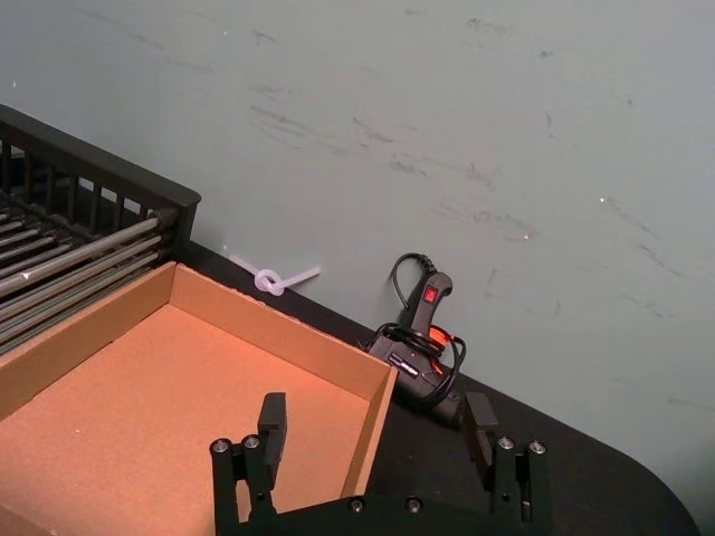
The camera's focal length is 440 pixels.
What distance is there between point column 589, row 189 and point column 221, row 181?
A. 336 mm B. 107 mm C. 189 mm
A
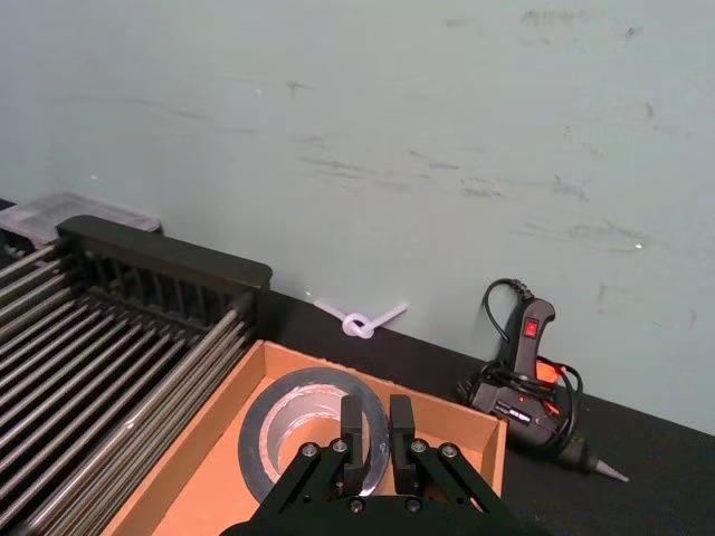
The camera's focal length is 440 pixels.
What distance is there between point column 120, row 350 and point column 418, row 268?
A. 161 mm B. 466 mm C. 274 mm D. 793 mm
C
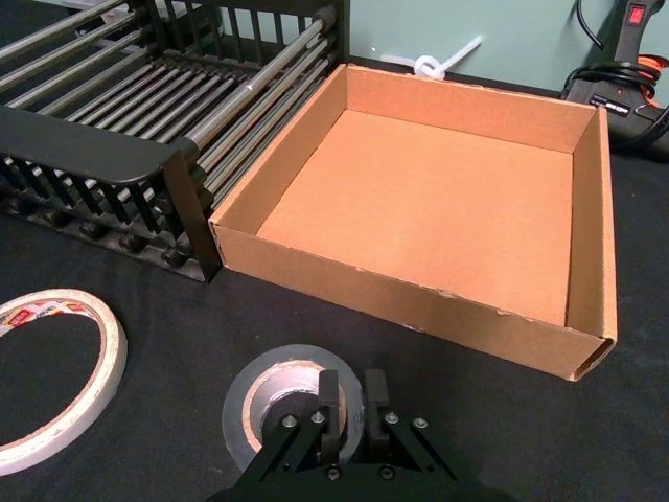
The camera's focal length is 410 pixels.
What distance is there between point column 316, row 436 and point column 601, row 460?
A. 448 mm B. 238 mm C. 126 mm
C
